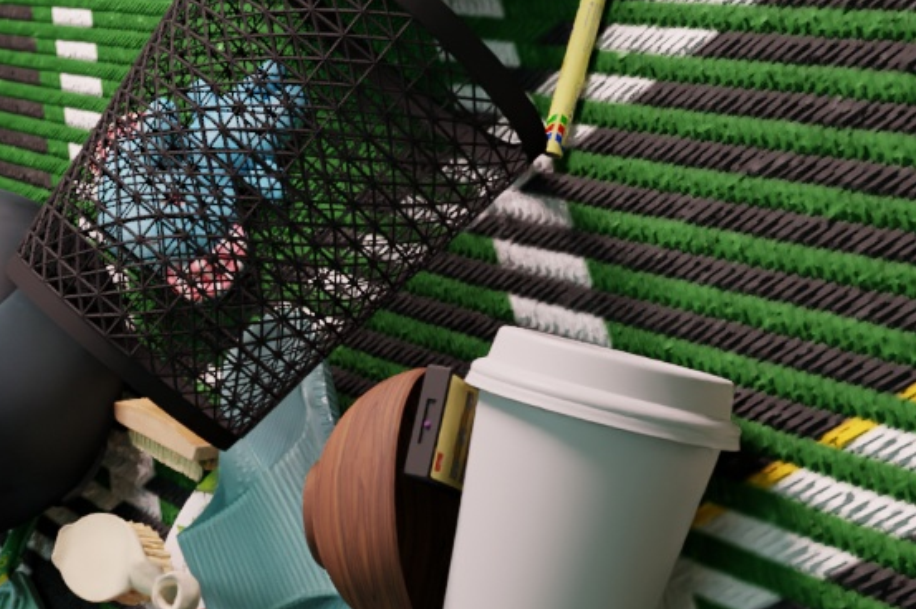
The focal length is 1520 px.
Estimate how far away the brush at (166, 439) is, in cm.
105.8
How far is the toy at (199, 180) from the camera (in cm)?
107.5
